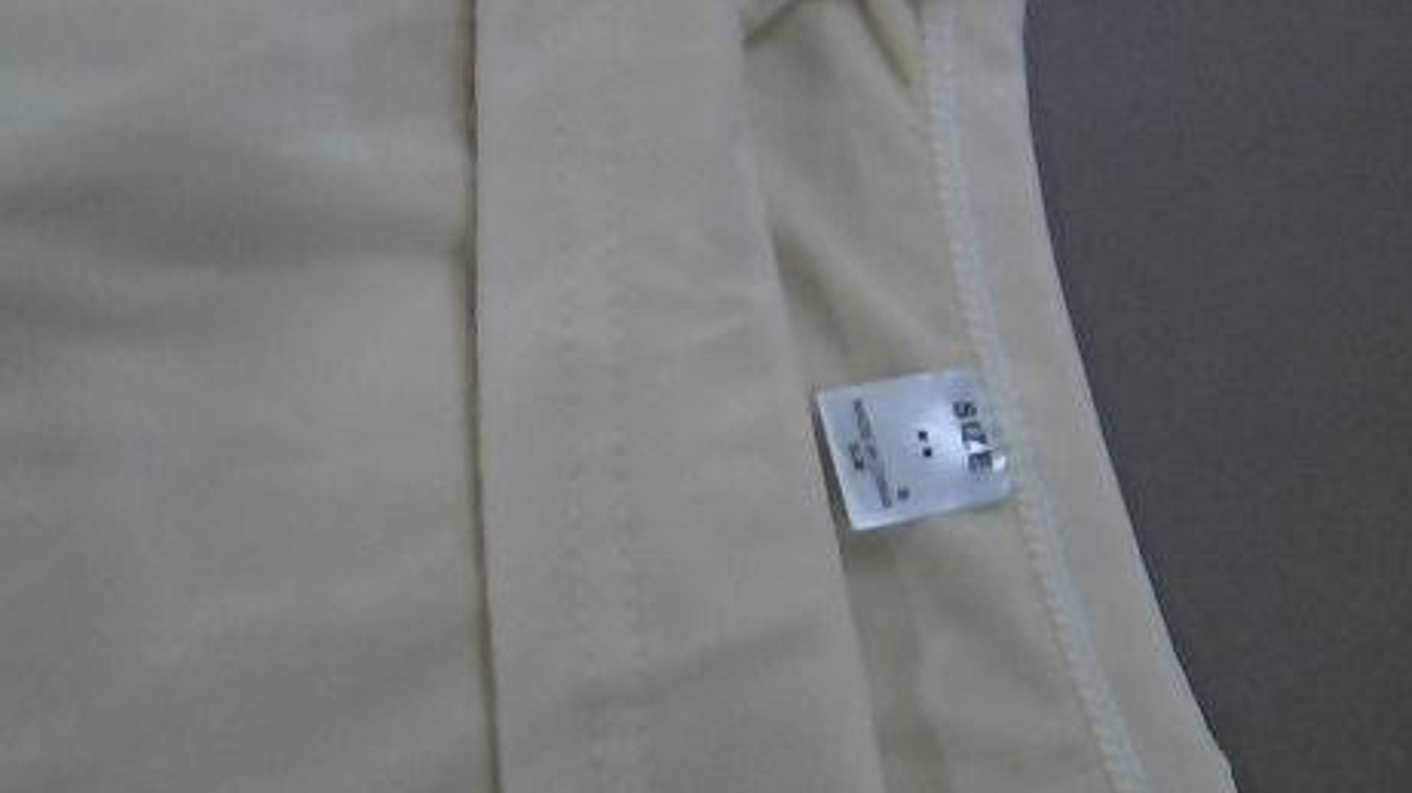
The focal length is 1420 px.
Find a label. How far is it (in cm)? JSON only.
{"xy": [917, 445], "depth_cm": 19.9}
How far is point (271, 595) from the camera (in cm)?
17.9
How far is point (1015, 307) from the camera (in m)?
0.203
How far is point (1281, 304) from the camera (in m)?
0.214
